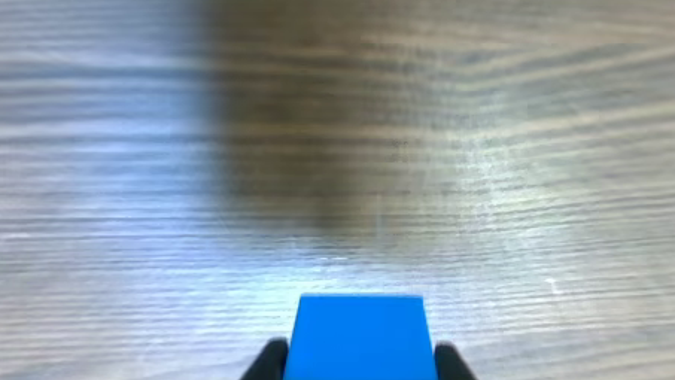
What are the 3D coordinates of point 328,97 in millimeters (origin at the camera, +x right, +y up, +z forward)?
(-2, 23, 122)

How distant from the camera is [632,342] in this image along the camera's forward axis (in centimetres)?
15.2

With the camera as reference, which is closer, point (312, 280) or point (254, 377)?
point (254, 377)

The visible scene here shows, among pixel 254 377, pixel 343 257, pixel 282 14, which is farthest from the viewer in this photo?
pixel 343 257

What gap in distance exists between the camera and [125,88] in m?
0.120

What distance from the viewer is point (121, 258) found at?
0.138 meters

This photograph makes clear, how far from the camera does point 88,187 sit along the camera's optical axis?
5.10 inches

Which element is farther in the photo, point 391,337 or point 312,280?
point 312,280

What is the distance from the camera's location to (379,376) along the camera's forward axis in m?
0.078

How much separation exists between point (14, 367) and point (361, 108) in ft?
0.437

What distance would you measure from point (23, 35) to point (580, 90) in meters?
0.133

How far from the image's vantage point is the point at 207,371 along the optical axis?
153mm

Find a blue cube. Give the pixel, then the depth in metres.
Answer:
(359, 373), 0.079 metres

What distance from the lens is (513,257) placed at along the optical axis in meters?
0.139

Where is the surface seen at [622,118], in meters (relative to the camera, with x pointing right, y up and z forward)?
(0.074, 0.019, 0.124)

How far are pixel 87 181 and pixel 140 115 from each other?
0.078 feet

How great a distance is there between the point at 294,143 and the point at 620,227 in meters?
0.096

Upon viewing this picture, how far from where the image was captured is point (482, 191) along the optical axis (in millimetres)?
132
